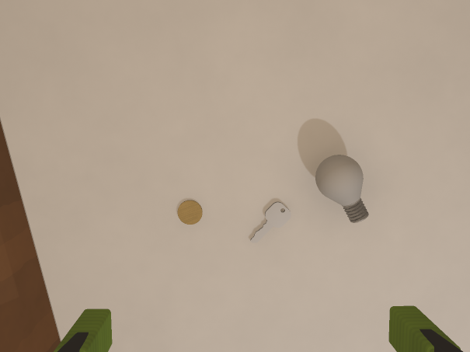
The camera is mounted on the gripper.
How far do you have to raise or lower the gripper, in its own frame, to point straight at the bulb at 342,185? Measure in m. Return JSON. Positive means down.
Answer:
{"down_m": -0.028}
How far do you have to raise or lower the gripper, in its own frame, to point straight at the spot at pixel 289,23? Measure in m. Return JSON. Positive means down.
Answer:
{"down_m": -0.160}
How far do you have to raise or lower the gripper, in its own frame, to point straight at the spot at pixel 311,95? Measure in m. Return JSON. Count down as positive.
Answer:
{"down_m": -0.101}
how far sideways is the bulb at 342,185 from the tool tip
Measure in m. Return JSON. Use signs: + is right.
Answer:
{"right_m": 0.085}
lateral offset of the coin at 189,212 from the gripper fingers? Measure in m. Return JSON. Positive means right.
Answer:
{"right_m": -0.039}
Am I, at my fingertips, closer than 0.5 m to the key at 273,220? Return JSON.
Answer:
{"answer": true}
